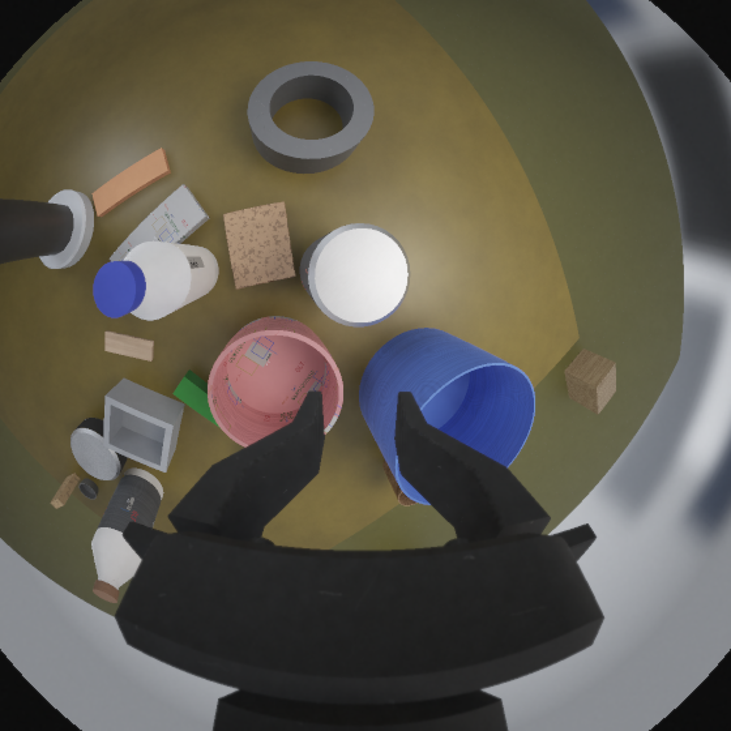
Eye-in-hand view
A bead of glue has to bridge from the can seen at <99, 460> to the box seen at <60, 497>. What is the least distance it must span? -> about 73 mm
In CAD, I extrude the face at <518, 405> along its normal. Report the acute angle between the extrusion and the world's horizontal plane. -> about 0°
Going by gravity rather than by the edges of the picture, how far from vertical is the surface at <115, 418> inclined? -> about 2°
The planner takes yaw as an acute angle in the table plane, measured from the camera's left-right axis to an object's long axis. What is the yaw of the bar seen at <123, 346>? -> about 18°
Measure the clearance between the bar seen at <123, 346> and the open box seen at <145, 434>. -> about 30 mm
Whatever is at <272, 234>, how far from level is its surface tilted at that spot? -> about 0°
